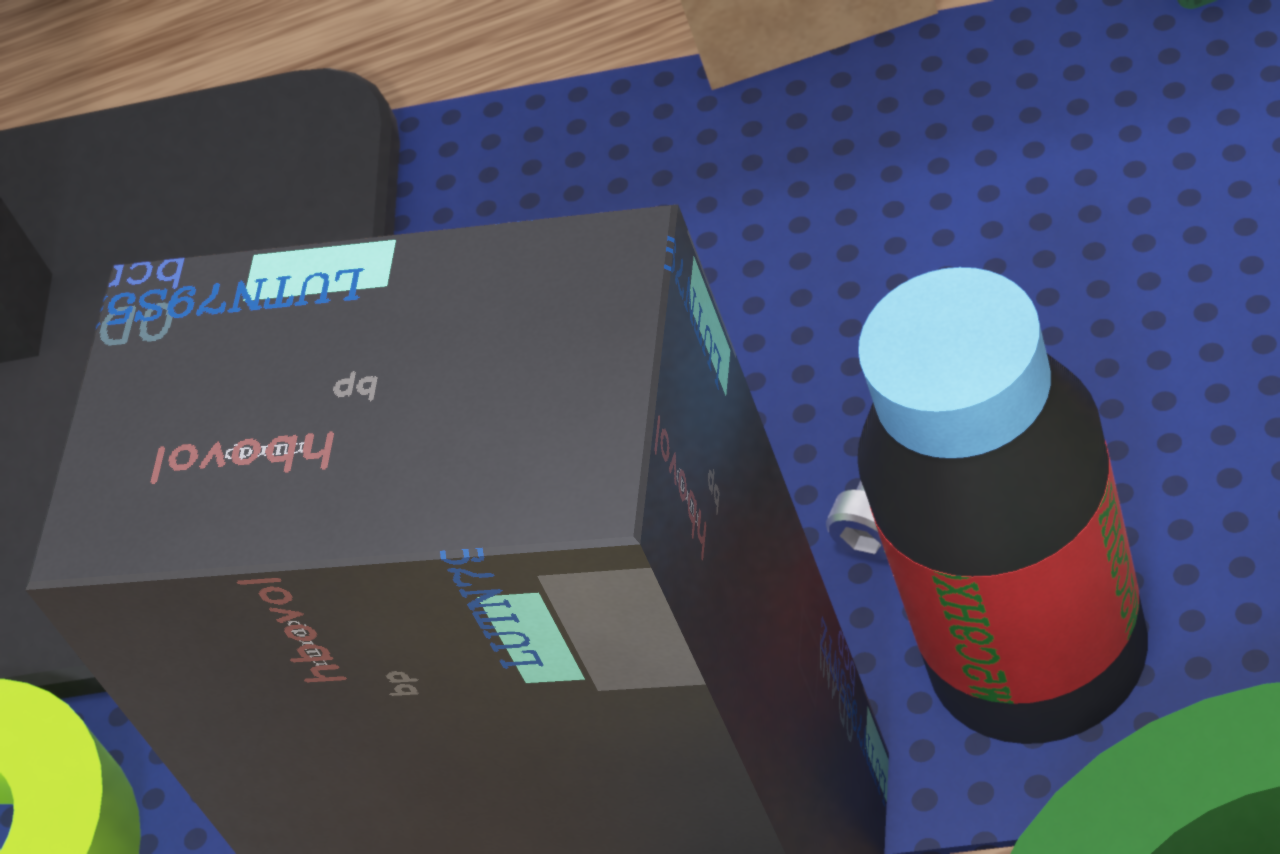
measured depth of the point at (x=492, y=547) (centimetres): 36
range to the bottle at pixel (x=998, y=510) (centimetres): 45
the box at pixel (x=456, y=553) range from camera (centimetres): 36
